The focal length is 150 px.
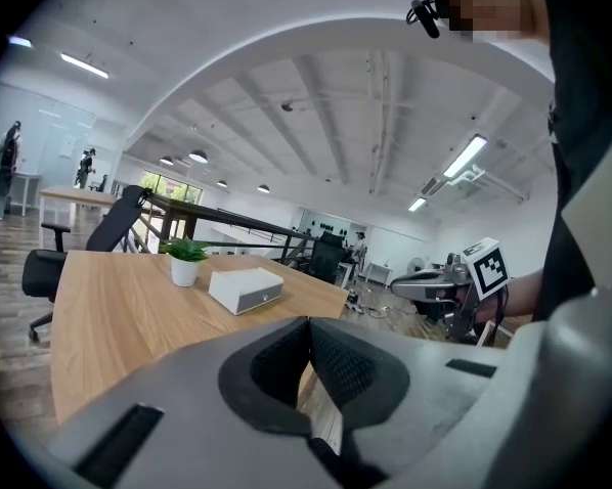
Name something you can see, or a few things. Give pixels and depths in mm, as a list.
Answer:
- box [245,290]: 450 mm

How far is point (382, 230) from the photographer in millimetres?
5486

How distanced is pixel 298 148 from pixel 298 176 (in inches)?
66.51

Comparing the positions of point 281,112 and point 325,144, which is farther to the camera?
point 325,144

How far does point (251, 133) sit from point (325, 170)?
9.212ft

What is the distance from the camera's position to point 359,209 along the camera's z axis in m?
5.634

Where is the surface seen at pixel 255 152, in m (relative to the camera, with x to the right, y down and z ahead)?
(-1.811, -3.259, 4.890)

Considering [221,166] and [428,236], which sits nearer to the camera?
[428,236]

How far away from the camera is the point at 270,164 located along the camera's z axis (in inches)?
215.97

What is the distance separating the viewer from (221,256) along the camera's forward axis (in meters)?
0.911

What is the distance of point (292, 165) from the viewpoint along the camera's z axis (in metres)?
5.498

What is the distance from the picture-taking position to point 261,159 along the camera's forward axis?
17.318 ft

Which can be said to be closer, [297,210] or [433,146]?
[433,146]

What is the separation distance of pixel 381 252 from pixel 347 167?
10.752 feet

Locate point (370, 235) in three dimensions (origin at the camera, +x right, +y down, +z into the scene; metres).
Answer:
(2.458, -0.327, 5.581)

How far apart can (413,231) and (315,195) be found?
4.026m

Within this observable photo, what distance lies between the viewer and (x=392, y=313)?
2921 millimetres

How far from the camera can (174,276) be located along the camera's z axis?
426 mm
